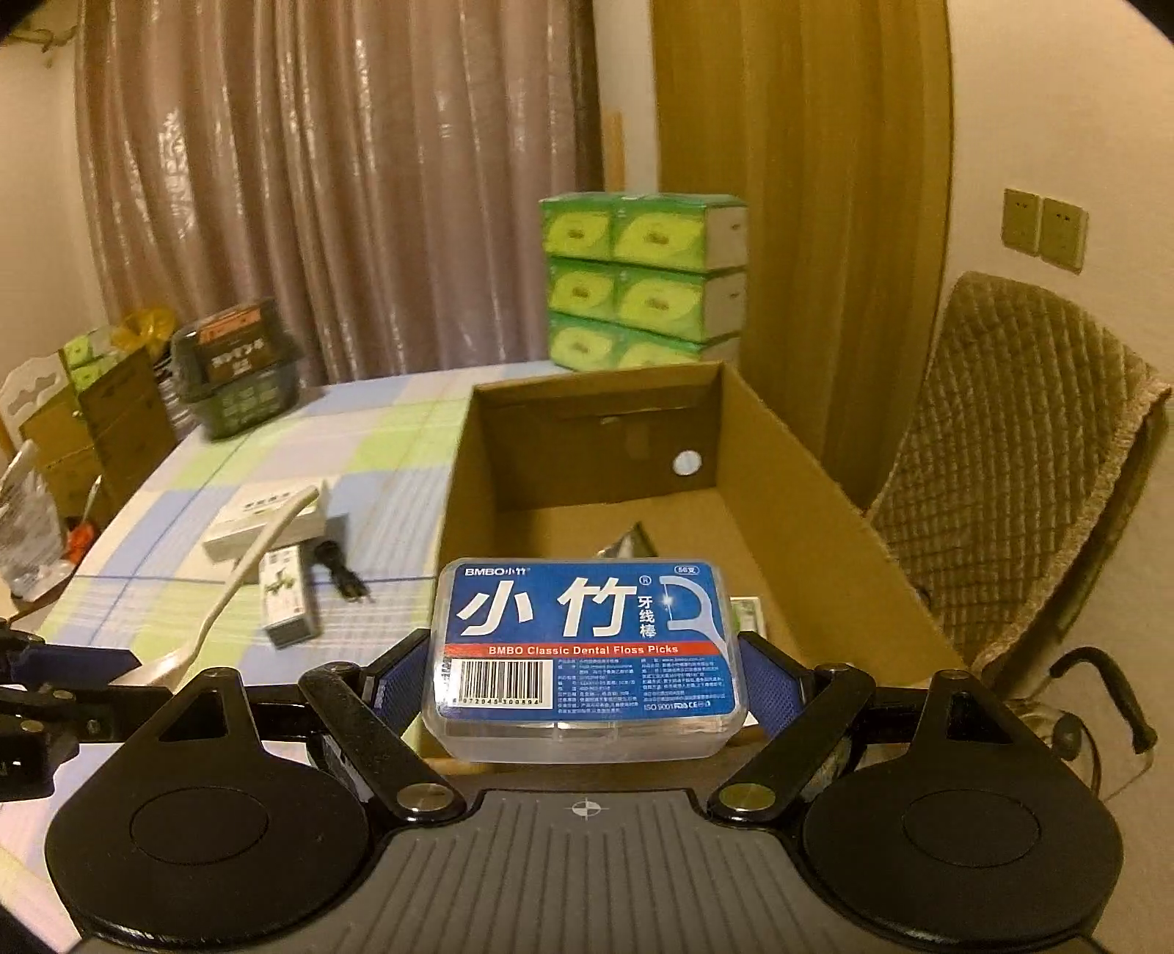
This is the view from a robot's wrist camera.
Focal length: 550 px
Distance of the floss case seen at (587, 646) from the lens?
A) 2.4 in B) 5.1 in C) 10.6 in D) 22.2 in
B)

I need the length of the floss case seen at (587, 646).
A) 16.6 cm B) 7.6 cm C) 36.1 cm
B)

